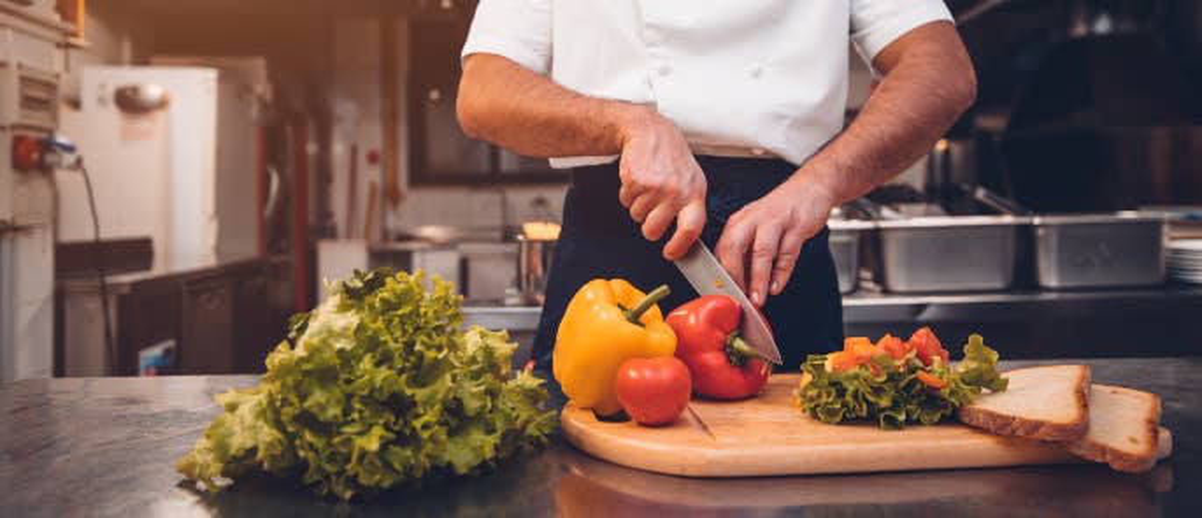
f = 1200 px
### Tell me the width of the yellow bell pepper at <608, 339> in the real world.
roughly 9.7 cm

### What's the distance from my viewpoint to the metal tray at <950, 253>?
roughly 226.6 cm

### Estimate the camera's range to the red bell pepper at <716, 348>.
roughly 106.2 cm

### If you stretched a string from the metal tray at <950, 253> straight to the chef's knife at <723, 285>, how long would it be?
roughly 130.1 cm

